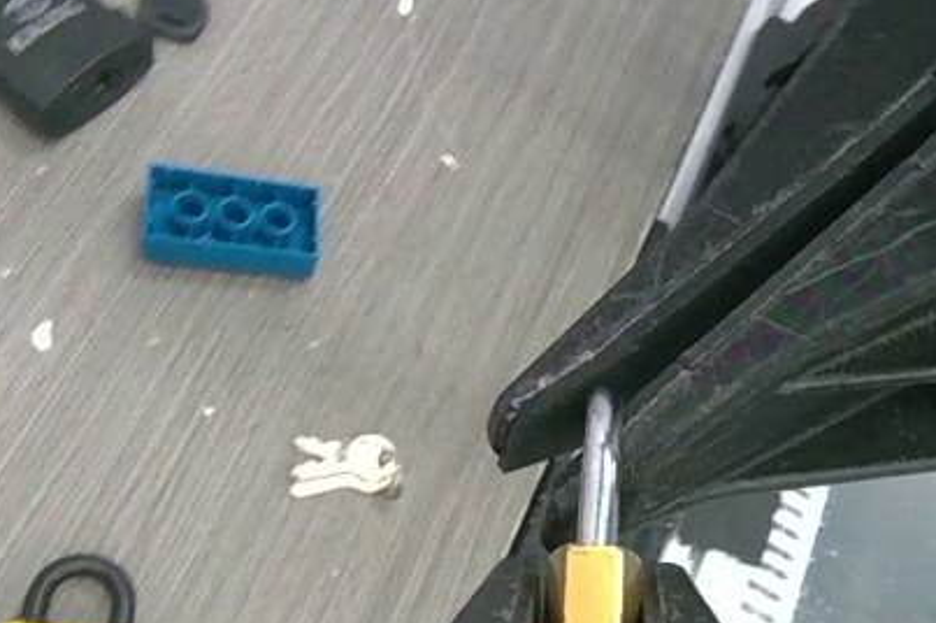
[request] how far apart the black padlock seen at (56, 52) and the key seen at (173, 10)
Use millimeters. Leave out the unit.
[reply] 64
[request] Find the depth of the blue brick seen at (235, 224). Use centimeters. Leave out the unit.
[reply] 39.5
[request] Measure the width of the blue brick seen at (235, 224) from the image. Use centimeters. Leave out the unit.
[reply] 3.7
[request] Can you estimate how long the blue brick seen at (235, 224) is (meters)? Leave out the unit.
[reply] 0.065
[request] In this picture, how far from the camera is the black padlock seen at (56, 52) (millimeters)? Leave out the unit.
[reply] 369
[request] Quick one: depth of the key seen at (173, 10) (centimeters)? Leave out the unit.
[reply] 41.6
